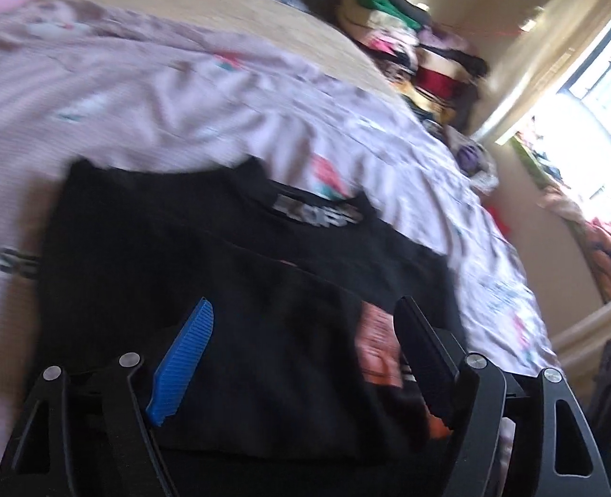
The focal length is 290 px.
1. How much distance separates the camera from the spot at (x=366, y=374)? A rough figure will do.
192 mm.
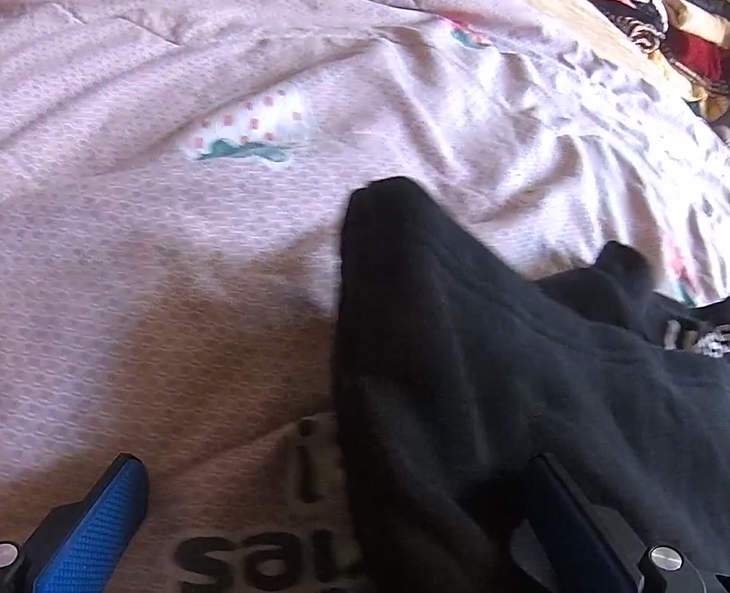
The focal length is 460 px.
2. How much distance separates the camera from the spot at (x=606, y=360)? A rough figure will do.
151 mm.
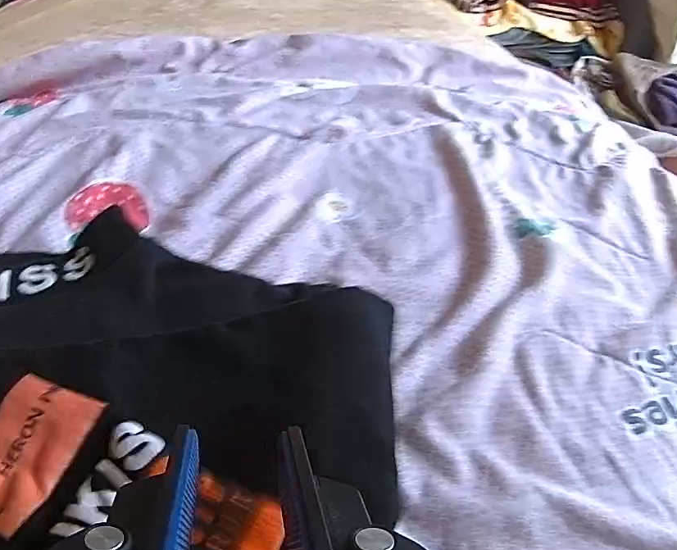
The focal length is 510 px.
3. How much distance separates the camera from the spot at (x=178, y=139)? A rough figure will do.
378 mm.
